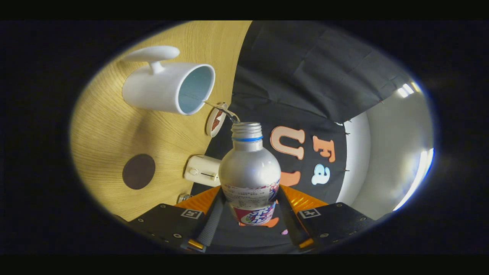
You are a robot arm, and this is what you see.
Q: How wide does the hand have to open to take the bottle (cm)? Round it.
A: 6 cm.
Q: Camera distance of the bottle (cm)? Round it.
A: 10 cm.
